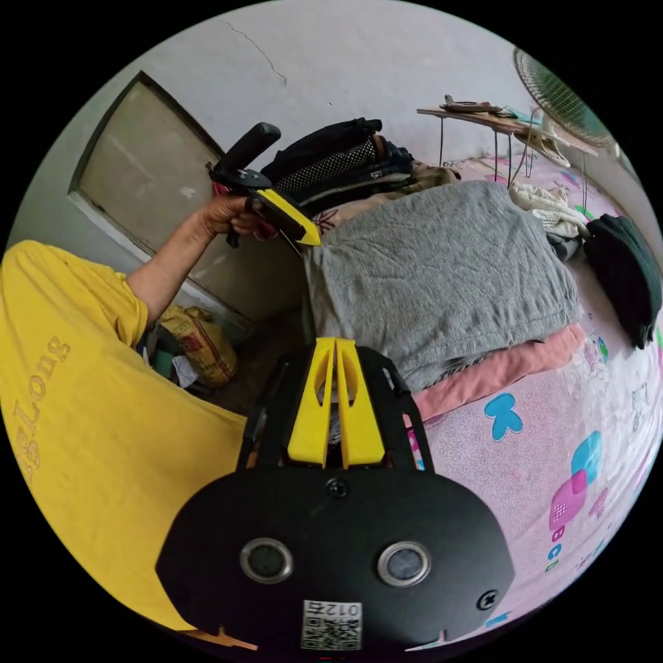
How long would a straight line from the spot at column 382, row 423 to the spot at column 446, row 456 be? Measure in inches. 14.9 in.
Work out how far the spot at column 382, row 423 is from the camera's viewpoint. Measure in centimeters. 6.9 cm.
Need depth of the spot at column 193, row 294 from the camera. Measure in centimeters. 108.2 cm.
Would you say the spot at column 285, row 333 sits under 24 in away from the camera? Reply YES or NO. NO.
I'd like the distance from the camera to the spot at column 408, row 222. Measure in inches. 9.2 in.
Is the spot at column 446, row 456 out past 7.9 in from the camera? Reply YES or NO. YES.
